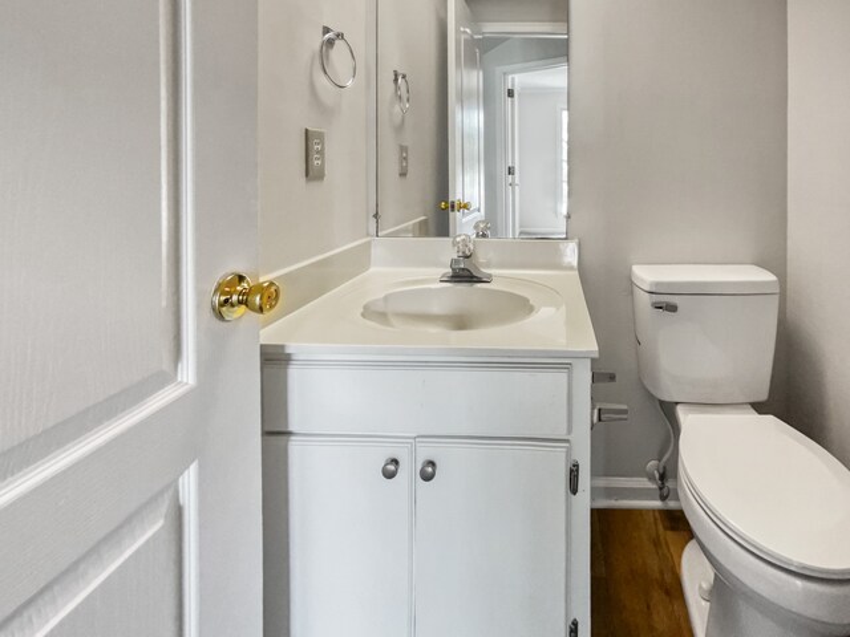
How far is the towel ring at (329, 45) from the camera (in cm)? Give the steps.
Edges: (338, 30), (338, 88)
Physical size ~ 13.4 cm
Size in the image = 88 - 30 = 58 px
Focal length ~ 730 px
Depth = focal length * physical size / size in the image = 730 * 13.4 / 58 = 168.7 cm
